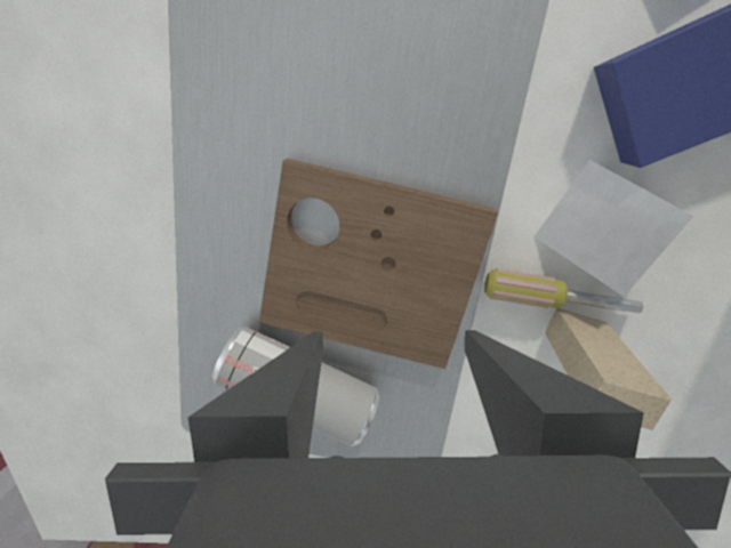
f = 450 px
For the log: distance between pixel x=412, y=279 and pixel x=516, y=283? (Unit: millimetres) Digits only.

78

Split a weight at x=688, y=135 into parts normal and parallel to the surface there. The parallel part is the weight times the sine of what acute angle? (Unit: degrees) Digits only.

0

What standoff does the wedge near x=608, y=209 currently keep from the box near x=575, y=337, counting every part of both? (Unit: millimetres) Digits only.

35

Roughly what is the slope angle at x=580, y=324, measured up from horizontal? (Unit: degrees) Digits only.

90

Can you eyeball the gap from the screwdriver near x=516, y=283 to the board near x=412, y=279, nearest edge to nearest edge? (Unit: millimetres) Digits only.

9

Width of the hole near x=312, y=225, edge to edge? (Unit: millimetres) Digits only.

42

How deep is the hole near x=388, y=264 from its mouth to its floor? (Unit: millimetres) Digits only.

4

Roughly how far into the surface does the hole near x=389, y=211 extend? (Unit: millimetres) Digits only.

4

